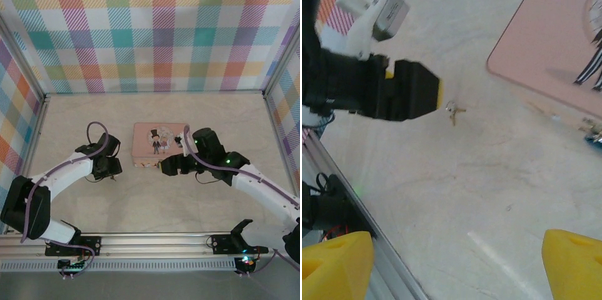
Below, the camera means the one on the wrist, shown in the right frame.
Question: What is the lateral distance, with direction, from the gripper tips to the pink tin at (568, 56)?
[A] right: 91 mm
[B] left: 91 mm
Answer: A

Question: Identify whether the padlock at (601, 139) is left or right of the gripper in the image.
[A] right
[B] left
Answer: A

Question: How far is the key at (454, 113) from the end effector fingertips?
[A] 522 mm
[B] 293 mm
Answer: B

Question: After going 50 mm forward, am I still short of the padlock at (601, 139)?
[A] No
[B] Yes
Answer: B

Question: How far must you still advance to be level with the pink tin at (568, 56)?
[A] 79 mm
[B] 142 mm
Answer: B

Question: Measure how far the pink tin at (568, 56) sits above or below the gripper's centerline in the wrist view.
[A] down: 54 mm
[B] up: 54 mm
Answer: B

